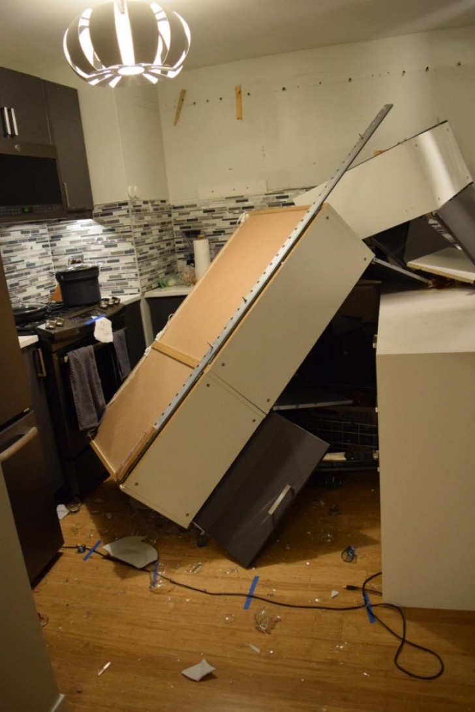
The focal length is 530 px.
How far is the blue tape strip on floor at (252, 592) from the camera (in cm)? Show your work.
Edges: (256, 575), (245, 610)
Real size ≈ 14.3 cm
Size in the image = √((256 − 245)² + (610 − 575)²) = 37 px
Distance = focal length × real size / size in the image = 530 × 14.3 / 37 = 204.8 cm
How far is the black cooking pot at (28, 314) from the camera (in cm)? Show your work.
Edges: (13, 317), (47, 308)
Real size ≈ 18.3 cm
Size in the image = √((47 − 13)² + (317 − 308)²) = 35 px
Distance = focal length × real size / size in the image = 530 × 18.3 / 35 = 277.1 cm
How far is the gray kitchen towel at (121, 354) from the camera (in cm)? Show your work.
Edges: (117, 330), (125, 378)
Real size ≈ 28.5 cm
Size in the image = √((125 − 117)² + (378 − 330)²) = 49 px
Distance = focal length × real size / size in the image = 530 × 28.5 / 49 = 308.3 cm
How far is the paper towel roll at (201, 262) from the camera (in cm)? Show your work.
Edges: (196, 238), (199, 280)
Real size ≈ 30.8 cm
Size in the image = √((199 − 196)² + (280 − 238)²) = 42 px
Distance = focal length × real size / size in the image = 530 × 30.8 / 42 = 388.7 cm
